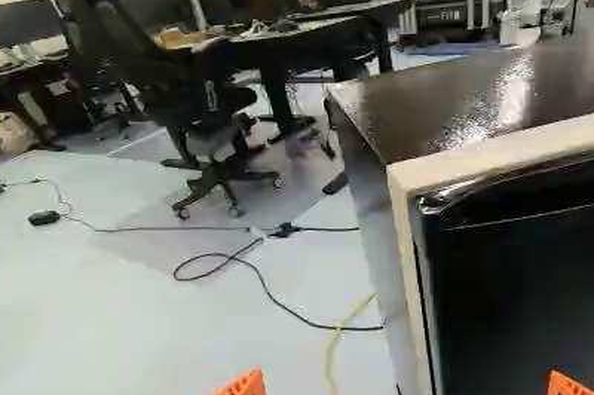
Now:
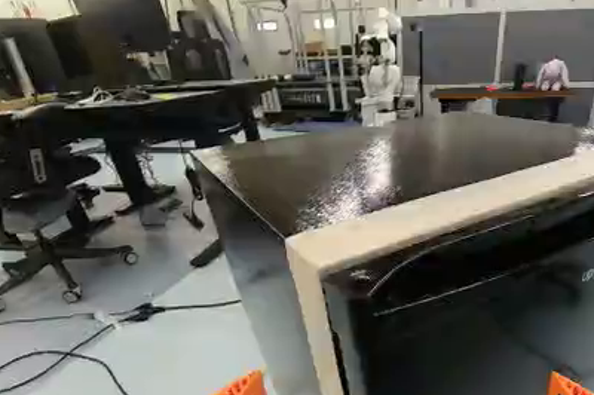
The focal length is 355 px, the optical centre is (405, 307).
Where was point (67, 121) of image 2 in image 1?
[232, 52]
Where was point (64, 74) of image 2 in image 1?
[229, 6]
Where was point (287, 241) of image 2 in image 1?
[388, 168]
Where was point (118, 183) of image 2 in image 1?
[269, 113]
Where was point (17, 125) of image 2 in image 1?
[194, 58]
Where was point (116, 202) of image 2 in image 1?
[268, 131]
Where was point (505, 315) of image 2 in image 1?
[578, 250]
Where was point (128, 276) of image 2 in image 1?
[275, 198]
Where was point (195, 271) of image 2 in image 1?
[326, 197]
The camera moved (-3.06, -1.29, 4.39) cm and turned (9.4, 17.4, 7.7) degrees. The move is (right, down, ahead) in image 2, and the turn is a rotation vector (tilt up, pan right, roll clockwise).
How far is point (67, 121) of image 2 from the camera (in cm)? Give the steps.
Match in image 1: (232, 52)
Lens distortion: too large to triangulate
Estimated depth ≈ 145.7 cm
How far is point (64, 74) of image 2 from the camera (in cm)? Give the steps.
Match in image 1: (229, 6)
Lens distortion: too large to triangulate
Estimated depth ≈ 184.1 cm
